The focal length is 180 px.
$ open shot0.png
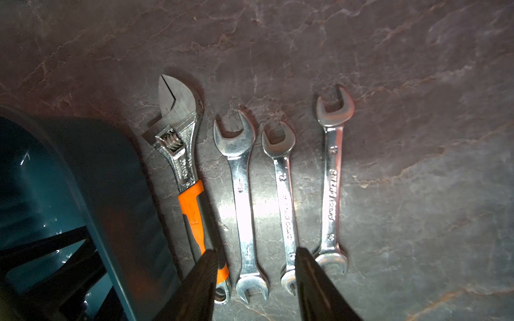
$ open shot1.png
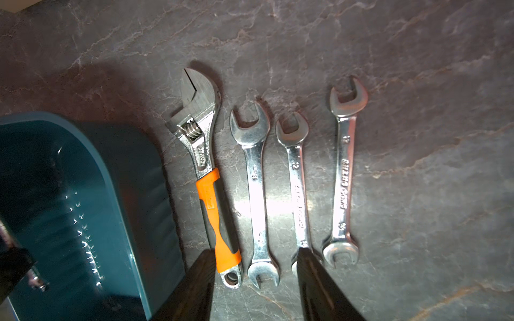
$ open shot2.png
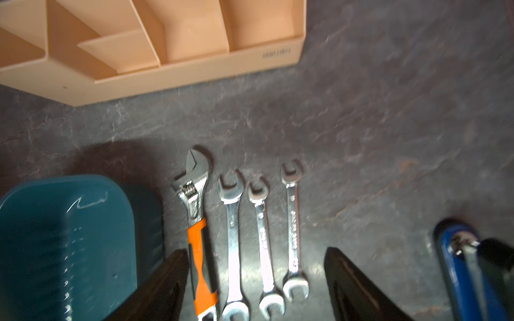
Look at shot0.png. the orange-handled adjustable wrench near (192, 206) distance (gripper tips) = 8.2 centimetres
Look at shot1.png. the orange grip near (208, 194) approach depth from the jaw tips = 7.2 centimetres
